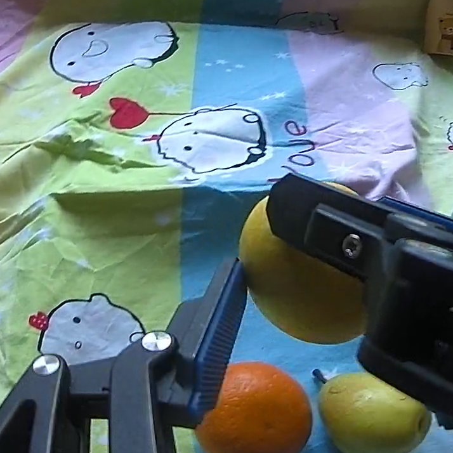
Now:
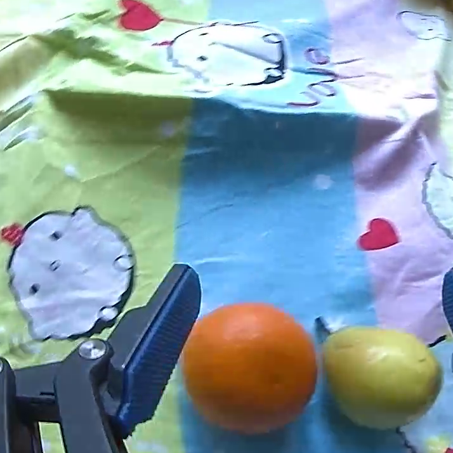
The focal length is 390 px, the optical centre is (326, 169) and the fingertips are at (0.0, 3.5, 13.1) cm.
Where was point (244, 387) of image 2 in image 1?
[245, 433]
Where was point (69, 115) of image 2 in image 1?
[75, 214]
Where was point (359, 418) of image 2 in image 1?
out of view
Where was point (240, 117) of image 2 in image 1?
[225, 200]
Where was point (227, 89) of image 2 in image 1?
[212, 174]
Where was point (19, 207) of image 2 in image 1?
[42, 297]
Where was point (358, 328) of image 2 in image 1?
[347, 375]
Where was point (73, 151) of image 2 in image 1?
[83, 246]
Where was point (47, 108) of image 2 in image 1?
[56, 210]
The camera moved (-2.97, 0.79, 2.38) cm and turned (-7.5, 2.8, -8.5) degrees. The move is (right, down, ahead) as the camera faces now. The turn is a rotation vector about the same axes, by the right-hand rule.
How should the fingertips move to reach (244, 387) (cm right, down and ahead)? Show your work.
Match in image 1: (245, 433)
Lens distortion: too large to triangulate
Estimated depth ≈ 13.6 cm
Right of the camera ≈ -3.2 cm
Down from the camera ≈ 8.7 cm
From the fingertips = (right, down, depth) - fingertips = (-3.2, 8.7, 13.6) - (0.0, 3.5, 13.1) = (-3.2, 5.2, 0.5) cm
Would closing now pinch that exact spot? no
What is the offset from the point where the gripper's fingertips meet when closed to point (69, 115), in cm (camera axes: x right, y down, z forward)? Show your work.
Match in image 1: (75, 214)
Lens distortion: too large to triangulate
Estimated depth ≈ 19.7 cm
Right of the camera ≈ -15.5 cm
Down from the camera ≈ -3.3 cm
From the fingertips = (right, down, depth) - fingertips = (-15.5, -3.3, 19.7) - (0.0, 3.5, 13.1) = (-15.5, -6.8, 6.6) cm
Would closing now pinch that exact spot? no
